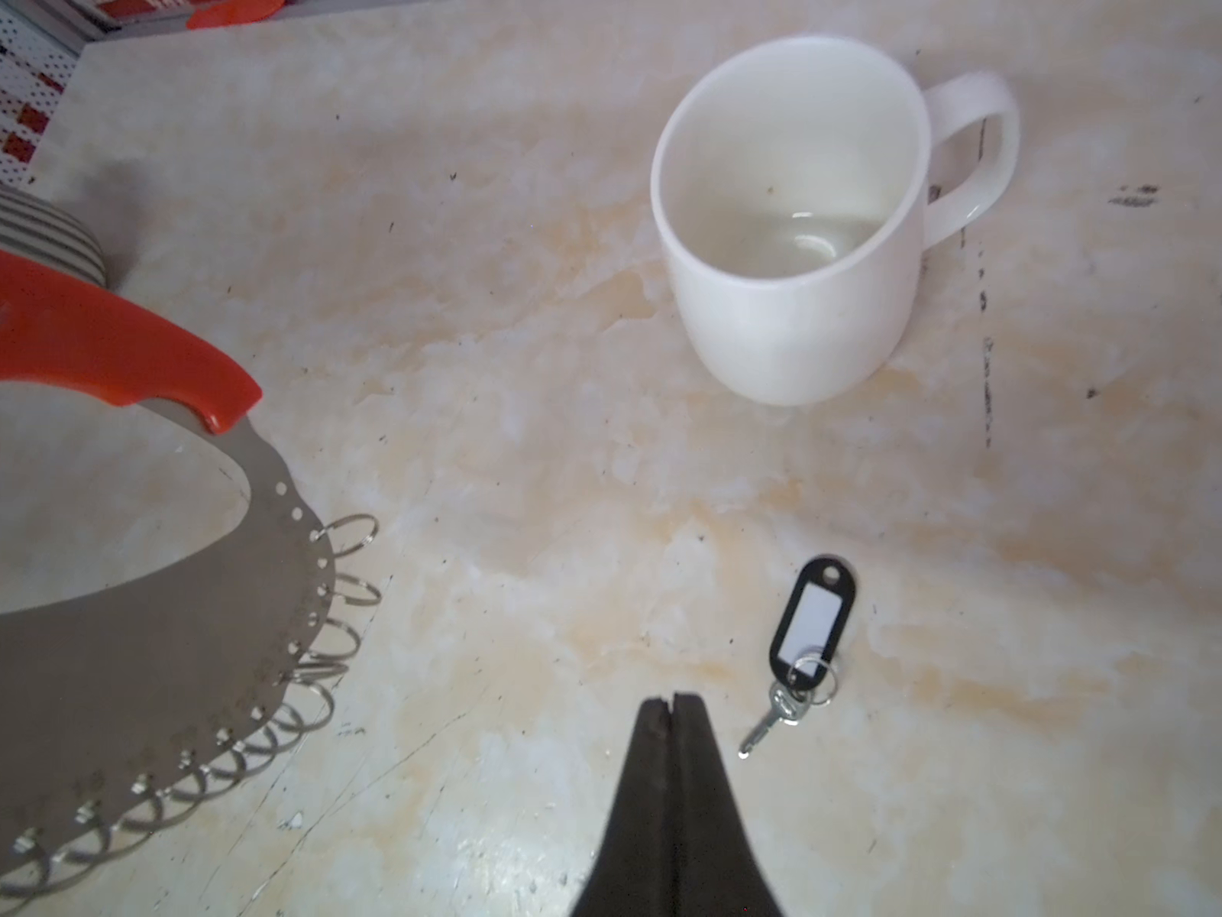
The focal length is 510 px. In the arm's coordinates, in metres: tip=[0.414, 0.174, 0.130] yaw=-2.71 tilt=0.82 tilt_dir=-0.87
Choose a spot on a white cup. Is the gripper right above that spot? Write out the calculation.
White cup: pixel (796, 218)
Spot straight below the gripper: (745, 680)
Offset right in the picture ≈ 0.034 m
Offset up in the picture ≈ 0.165 m
Picture right, in the arm's axes = (cos(yaw), sin(yaw)) = (cos(-2.71), sin(-2.71)) = (-0.908, -0.418)
Picture up, in the arm's axes = (-sin(yaw), cos(yaw)) = (0.418, -0.908)
Move = offset right * picture right + offset up * picture up = 0.034 * (-0.908, -0.418) + 0.165 * (0.418, -0.908) = (0.038, -0.164) m
Goal = tip + move = (0.414, 0.174) + (0.038, -0.164) = (0.452, 0.010) m
Distance to move = sqrt(0.038^2 + (-0.164)^2) = 0.168 m
Lined up (within 0.02 m)? 0.168 >= 0.02, so no
